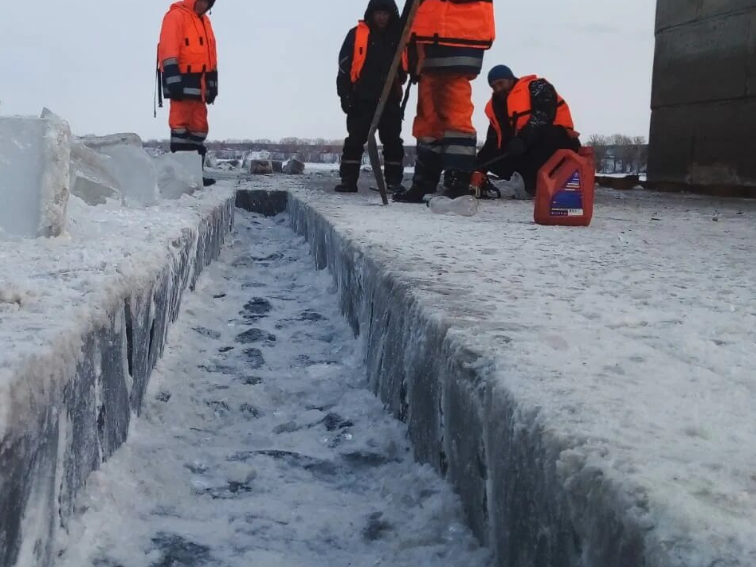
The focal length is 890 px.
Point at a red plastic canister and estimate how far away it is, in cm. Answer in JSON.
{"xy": [566, 189], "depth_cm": 408.5}
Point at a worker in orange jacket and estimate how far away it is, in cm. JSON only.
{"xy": [448, 56], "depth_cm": 490.6}
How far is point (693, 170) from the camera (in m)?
7.094
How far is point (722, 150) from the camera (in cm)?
675.4
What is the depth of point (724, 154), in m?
6.741
